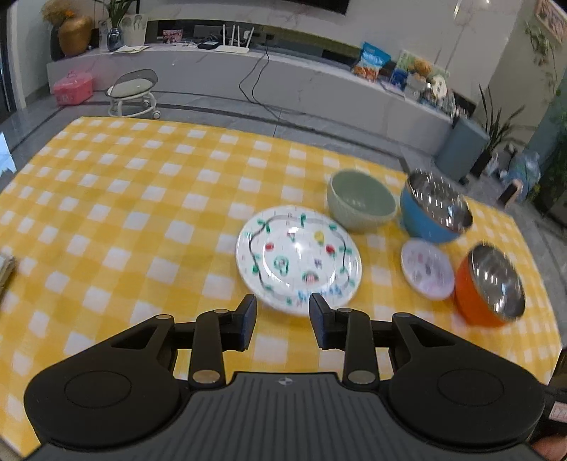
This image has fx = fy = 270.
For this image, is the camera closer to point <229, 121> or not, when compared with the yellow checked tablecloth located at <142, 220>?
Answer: No.
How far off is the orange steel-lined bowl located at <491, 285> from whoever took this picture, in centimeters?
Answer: The camera is 29.6 cm from the orange steel-lined bowl located at <491, 285>.
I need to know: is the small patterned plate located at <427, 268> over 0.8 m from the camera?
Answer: No.
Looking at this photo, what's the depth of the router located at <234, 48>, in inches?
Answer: Depth: 51.0 in.
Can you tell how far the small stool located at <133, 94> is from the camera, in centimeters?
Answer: The camera is 101.9 cm from the small stool located at <133, 94>.
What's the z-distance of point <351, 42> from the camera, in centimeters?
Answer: About 131.4 cm.
